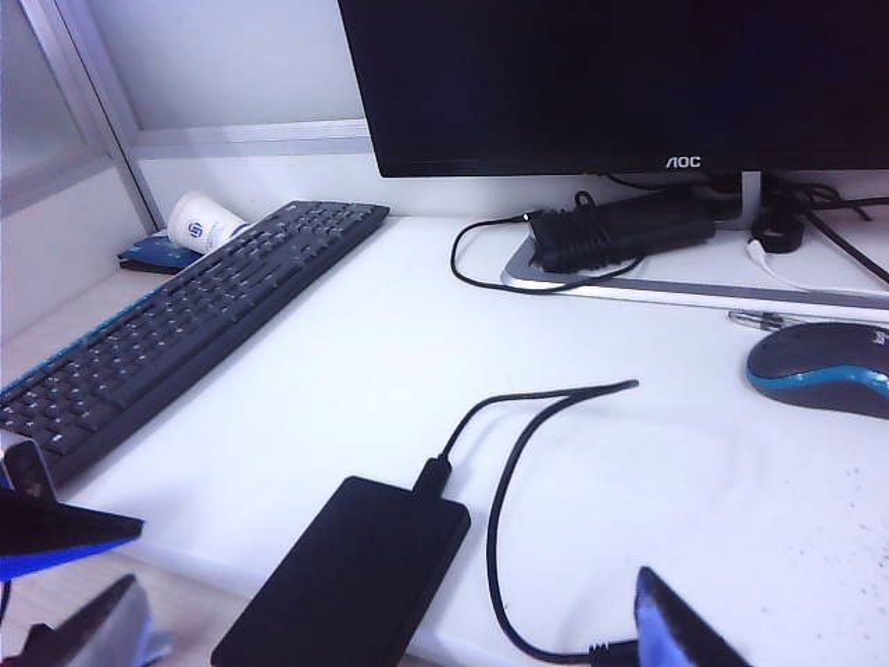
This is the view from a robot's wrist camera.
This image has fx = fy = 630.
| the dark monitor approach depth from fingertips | 43cm |
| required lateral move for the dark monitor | Right |
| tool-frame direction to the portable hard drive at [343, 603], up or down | Down |
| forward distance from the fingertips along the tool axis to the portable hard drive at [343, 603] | 12cm |
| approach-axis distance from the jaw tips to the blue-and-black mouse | 23cm |
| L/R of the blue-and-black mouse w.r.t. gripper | Right |
